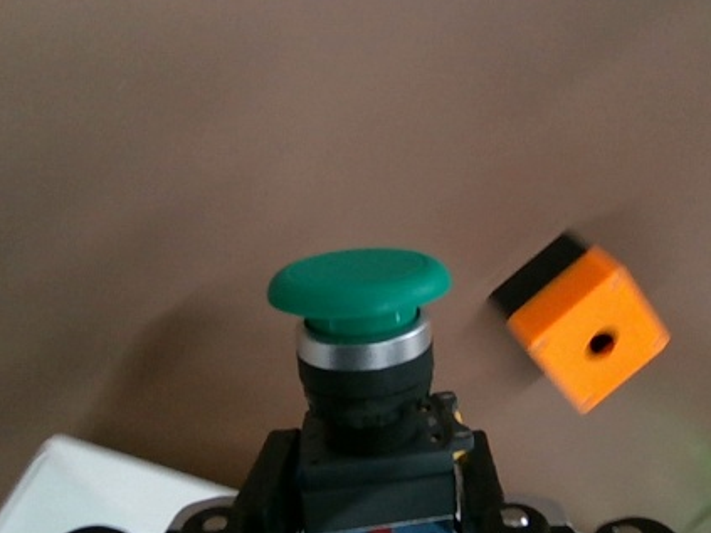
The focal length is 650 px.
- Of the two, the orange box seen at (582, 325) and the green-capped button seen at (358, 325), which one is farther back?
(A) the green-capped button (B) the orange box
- B
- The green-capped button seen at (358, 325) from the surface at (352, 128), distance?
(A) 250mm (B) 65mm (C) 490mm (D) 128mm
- A
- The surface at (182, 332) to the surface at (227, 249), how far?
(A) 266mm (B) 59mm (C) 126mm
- B
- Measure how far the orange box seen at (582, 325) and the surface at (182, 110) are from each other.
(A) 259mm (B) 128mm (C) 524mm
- A
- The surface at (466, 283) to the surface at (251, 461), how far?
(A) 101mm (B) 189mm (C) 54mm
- B
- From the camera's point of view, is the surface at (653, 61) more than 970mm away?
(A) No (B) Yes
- A
